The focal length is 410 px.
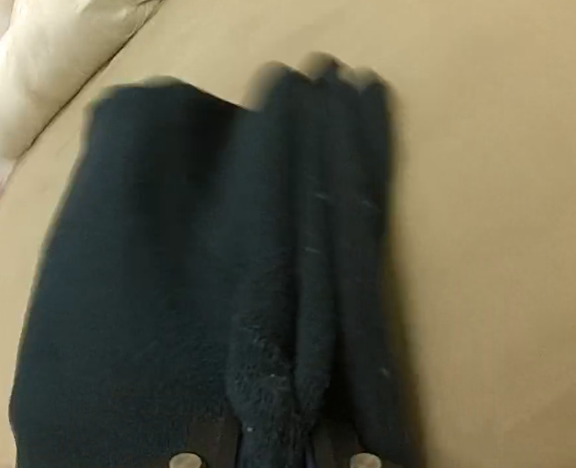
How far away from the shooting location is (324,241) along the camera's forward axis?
14.0cm

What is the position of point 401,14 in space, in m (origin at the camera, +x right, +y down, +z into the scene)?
(0.074, -0.145, 0.230)

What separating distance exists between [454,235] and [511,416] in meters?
0.065

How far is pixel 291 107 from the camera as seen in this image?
186 mm

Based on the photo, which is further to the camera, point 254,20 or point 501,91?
point 254,20

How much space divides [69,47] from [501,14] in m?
1.084

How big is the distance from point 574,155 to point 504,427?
0.319 ft

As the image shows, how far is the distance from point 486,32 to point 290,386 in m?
0.195

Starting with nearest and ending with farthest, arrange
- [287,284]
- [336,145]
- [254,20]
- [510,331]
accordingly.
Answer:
[510,331] < [287,284] < [336,145] < [254,20]

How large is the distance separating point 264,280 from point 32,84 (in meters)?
1.217

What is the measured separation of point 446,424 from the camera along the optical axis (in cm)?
10.3

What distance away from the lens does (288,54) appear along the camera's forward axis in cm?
29.2

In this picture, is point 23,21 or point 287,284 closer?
point 287,284

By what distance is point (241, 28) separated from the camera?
1.328 feet

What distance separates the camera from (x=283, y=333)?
122mm

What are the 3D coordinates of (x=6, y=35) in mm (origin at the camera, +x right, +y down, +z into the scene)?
(-908, -693, 988)

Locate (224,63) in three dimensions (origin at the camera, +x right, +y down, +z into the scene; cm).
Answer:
(-6.0, -16.9, 37.0)

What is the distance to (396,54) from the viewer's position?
0.210 meters

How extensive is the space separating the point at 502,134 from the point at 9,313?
0.605 meters

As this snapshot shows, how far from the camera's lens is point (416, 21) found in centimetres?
21.6

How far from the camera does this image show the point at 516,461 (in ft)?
0.277

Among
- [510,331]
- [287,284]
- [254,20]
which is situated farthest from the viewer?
[254,20]

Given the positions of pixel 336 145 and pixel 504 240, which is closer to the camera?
pixel 504 240
